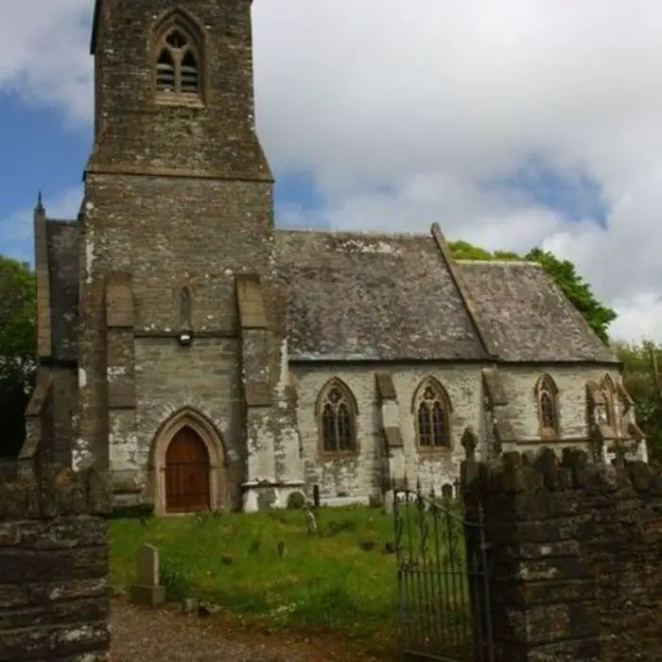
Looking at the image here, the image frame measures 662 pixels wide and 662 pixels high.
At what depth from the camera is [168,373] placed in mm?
25969

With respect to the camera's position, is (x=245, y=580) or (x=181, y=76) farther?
(x=181, y=76)

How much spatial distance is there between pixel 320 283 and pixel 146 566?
18931 millimetres

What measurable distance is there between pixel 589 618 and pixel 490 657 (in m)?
1.02

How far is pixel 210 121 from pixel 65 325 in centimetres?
815

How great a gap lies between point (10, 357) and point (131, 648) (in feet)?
127

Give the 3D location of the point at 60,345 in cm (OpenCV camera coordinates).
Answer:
(-858, 46, 2733)

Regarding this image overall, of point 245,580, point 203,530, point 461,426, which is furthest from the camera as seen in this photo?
point 461,426

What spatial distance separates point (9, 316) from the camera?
49156 millimetres

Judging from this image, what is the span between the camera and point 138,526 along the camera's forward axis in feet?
70.5

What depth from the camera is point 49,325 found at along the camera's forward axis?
27.5 meters

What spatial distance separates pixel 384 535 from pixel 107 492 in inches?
453

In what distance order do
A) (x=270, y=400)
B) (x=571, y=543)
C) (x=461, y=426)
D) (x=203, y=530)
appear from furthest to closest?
1. (x=461, y=426)
2. (x=270, y=400)
3. (x=203, y=530)
4. (x=571, y=543)

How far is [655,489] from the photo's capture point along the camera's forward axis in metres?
8.98

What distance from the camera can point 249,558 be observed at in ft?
53.6

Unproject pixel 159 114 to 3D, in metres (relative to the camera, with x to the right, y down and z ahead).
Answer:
(-5.52, -6.94, 27.72)

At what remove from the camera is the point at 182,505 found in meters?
26.0

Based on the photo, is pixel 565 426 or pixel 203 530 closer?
pixel 203 530

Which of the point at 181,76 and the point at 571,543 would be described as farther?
the point at 181,76

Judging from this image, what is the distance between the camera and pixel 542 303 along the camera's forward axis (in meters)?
36.8

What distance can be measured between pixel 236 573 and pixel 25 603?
326 inches

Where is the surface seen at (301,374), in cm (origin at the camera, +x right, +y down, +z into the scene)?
(-102, 147, 2948)

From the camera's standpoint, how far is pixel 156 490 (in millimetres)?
25250
